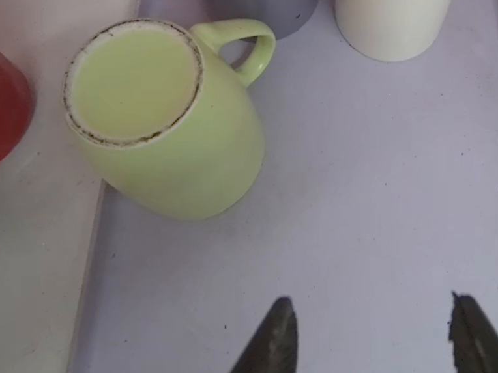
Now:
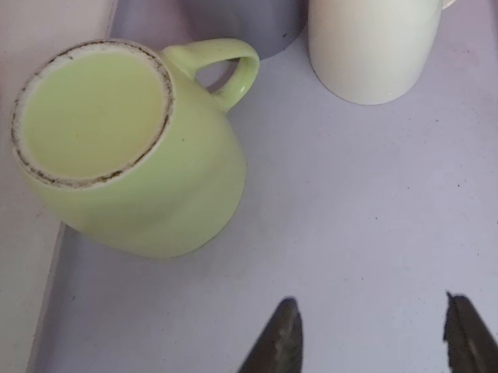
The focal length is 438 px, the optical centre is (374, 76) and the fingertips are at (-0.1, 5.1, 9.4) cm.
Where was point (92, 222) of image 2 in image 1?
[132, 181]
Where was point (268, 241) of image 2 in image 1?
[287, 204]
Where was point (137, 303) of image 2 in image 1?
[169, 260]
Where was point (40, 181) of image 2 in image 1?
[91, 141]
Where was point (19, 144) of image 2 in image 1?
[71, 109]
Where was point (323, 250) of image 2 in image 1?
[337, 213]
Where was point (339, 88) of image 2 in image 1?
[366, 47]
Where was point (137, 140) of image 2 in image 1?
[173, 105]
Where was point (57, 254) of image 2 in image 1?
[98, 216]
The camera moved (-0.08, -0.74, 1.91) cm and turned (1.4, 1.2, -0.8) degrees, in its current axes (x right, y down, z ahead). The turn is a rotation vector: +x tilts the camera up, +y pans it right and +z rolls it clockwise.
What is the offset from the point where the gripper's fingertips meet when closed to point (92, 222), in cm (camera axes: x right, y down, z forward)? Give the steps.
In image 1: (132, 181)
Lens distortion: small
Without the rotation = (132, 181) rotated by (-1.4, -1.2, 0.8) degrees = (117, 190)
Parallax in y = 190 - 222 = -32 px
Pixels from centre = 190 - 76 = 114 px
Depth = (focal length * move down - pixels from centre * move ahead) / parallax = (438 * (-0.74) - 114 * 1.91) / (-32) = (-324.12 - 217.74) / (-32) = -541.86 / (-32) = 16.9 cm
Right of the camera ~ -10.9 cm
Down from the camera ~ 5.3 cm
Offset = (right, down, depth) - fingertips = (-10.9, 5.3, 16.9) - (-0.1, 5.1, 9.4) = (-10.8, 0.2, 7.5) cm
If I closed now, would that point be between the fingertips? no
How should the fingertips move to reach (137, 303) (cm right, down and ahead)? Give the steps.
In image 1: (169, 260)
Lens distortion: small
Without the rotation = (169, 260) rotated by (-1.4, -1.2, 0.8) degrees = (153, 272)
Parallax in y = 272 - 303 = -31 px
Pixels from centre = 272 - 76 = 196 px
Depth = (focal length * move down - pixels from centre * move ahead) / parallax = (438 * (-0.74) - 196 * 1.91) / (-31) = (-324.12 - 374.36) / (-31) = -698.48 / (-31) = 22.5 cm
Right of the camera ~ -12.2 cm
Down from the camera ~ 10.9 cm
Offset = (right, down, depth) - fingertips = (-12.2, 10.9, 22.5) - (-0.1, 5.1, 9.4) = (-12.1, 5.8, 13.1) cm
If I closed now, would that point be between the fingertips? no
